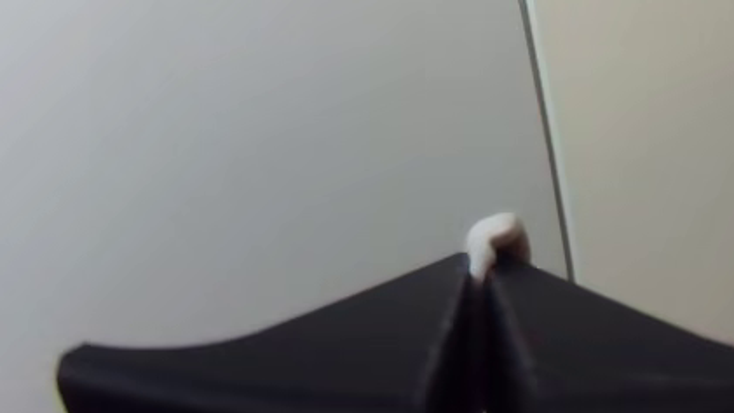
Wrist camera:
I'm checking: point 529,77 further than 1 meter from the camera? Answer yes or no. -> No.
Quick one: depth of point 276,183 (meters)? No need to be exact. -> ~0.63 meters.
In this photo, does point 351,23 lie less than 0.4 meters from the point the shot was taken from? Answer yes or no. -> No.
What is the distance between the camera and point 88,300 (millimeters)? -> ~553 millimeters.
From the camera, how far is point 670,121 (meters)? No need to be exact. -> ~0.86 meters.
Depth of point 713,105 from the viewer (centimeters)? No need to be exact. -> ~92 centimeters.
